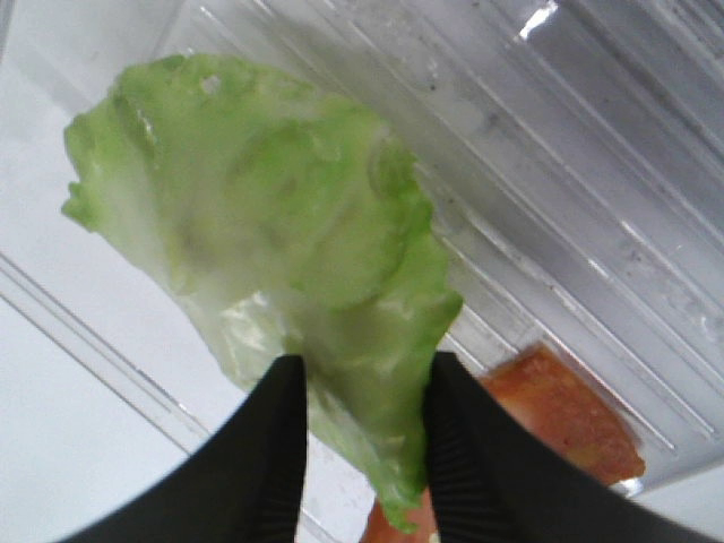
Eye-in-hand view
What's the depth to the spot at (497, 242)?
Options: 13cm | 8cm
Answer: 13cm
Compare the spot at (283, 517) with the spot at (601, 404): which one is closer to the camera?
Options: the spot at (283, 517) | the spot at (601, 404)
Answer: the spot at (283, 517)
Of the two, the spot at (567, 316) and the spot at (59, 155), which one is farther back?
Options: the spot at (59, 155) | the spot at (567, 316)
Answer: the spot at (59, 155)
Tell me how far into the scene the spot at (97, 264) sits, measured from the camera.
Options: 8cm | 30cm | 12cm | 19cm
Answer: 19cm
In this photo, does the spot at (600, 450) lie less than 10cm from the point the shot was taken from?
Options: No | Yes
Answer: No
